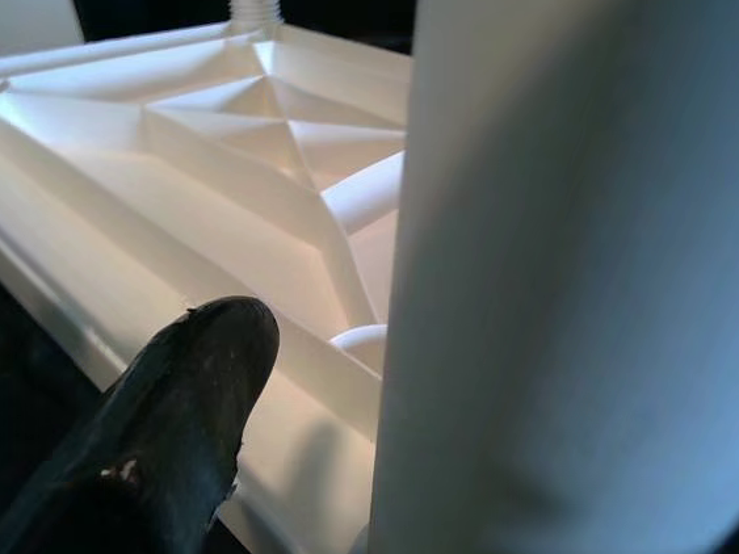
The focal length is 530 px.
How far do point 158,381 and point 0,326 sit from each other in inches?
7.21

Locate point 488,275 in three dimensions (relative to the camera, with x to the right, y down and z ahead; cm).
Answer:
(0.9, 0.0, 4.0)

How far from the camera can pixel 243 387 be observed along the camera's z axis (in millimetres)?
82

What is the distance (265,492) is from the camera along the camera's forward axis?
129mm

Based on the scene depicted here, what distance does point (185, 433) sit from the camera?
0.065 m

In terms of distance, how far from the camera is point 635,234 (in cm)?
3.4

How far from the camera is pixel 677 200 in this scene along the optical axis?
32mm

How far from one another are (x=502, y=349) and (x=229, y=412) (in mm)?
48

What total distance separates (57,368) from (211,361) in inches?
5.82

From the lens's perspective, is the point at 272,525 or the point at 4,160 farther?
the point at 4,160

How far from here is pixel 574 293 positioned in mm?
37

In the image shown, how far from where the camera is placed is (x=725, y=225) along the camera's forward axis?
0.032m

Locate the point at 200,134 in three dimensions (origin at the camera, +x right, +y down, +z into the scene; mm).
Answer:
(-92, -77, 289)

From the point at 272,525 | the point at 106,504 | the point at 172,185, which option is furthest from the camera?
the point at 172,185

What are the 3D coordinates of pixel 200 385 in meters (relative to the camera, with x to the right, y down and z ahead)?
(-0.022, 0.014, 0.071)

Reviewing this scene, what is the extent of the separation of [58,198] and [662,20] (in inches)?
10.74

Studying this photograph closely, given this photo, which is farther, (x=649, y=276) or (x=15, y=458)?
(x=15, y=458)

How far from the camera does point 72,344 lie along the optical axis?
0.617 feet

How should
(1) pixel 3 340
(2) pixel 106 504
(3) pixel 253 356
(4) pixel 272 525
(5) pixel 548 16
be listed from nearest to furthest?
1. (5) pixel 548 16
2. (2) pixel 106 504
3. (3) pixel 253 356
4. (4) pixel 272 525
5. (1) pixel 3 340

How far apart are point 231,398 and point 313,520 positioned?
6.0 centimetres

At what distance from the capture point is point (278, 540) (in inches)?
4.73

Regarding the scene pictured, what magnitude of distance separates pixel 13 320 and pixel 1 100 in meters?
0.165

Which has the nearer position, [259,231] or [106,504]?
[106,504]
